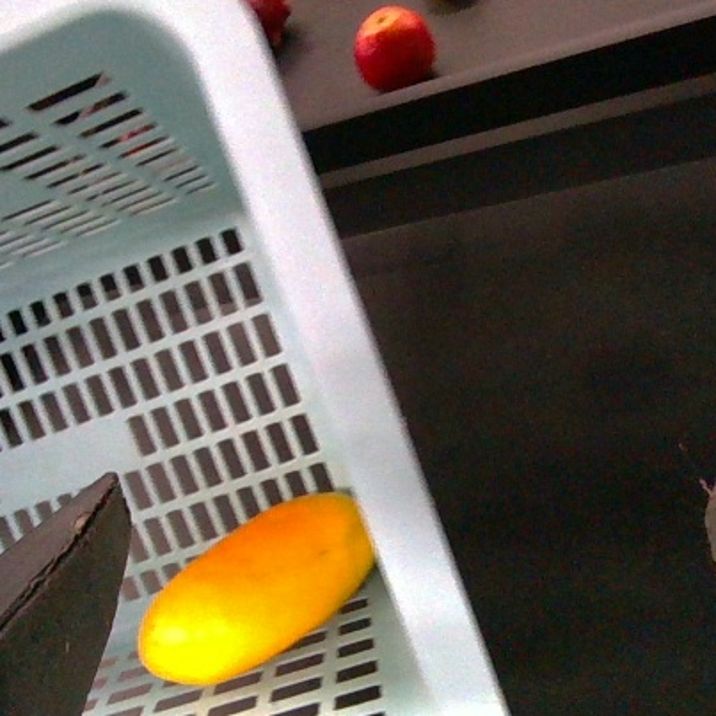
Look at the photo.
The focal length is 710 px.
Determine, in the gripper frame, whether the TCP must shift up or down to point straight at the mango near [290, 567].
down
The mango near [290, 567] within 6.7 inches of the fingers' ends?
no
